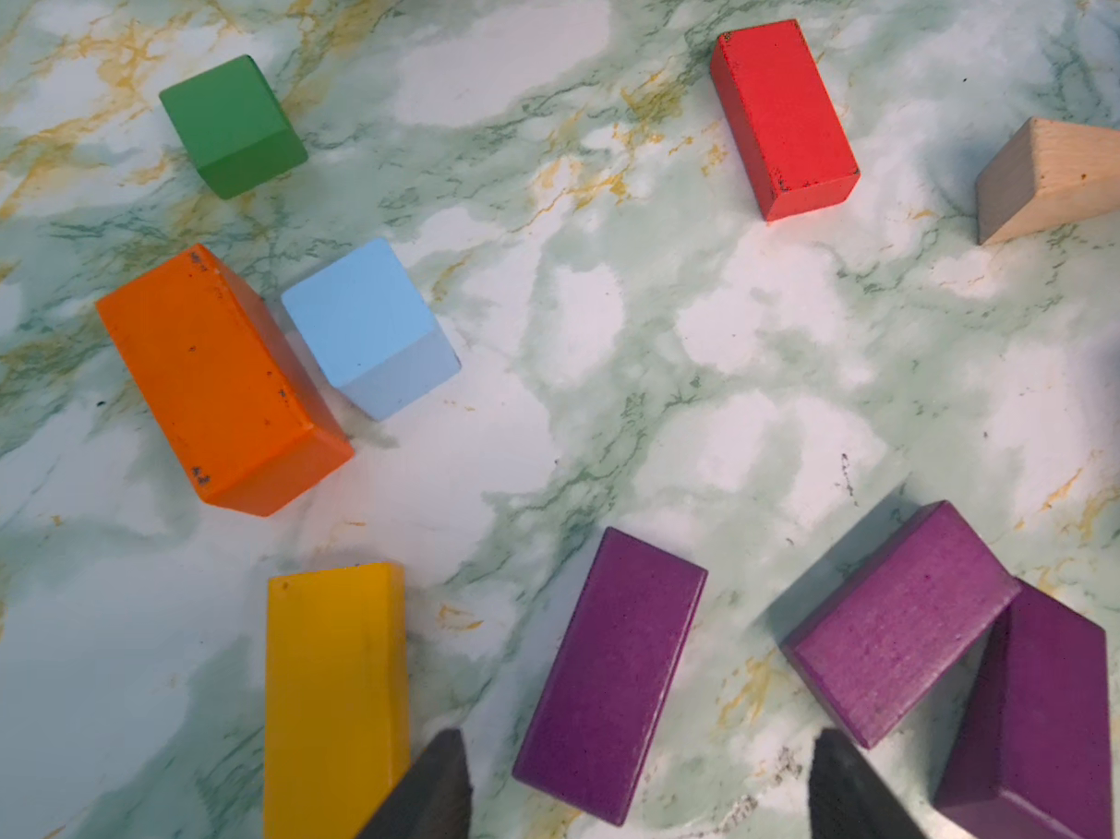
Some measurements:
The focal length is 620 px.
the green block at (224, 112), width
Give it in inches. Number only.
1.2
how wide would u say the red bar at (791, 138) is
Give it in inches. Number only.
1.3
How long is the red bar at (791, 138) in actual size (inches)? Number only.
2.4
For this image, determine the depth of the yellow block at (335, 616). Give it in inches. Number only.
6.0
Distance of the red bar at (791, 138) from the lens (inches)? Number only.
7.9
